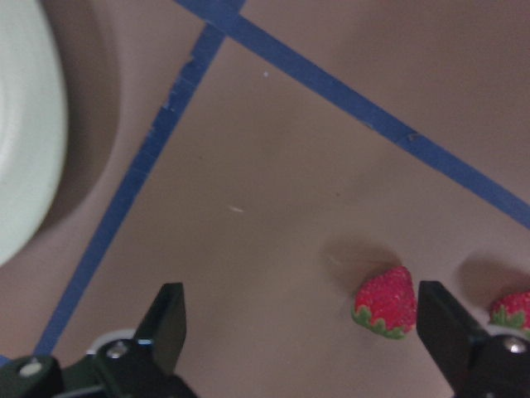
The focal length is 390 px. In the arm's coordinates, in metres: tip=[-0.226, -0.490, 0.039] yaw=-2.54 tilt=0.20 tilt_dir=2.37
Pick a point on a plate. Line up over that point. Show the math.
Plate: pixel (25, 166)
Where the gripper would land: (291, 238)
Error right in the picture ≈ -0.121 m
Error up in the picture ≈ 0.045 m
Picture right, in the arm's axes = (cos(yaw), sin(yaw)) = (cos(-2.54), sin(-2.54)) = (-0.824, -0.566)
Picture up, in the arm's axes = (-sin(yaw), cos(yaw)) = (0.566, -0.824)
Move = error right × picture right + error up × picture up = -0.121 × (-0.824, -0.566) + 0.045 × (0.566, -0.824) = (0.125, 0.031) m
Target = tip + move = (-0.226, -0.490) + (0.125, 0.031) = (-0.101, -0.459) m
Length of the move = √(0.125² + 0.031²) = 0.129 m
Lined up before the move (within 0.02 m)? 0.129 ≥ 0.02, so no
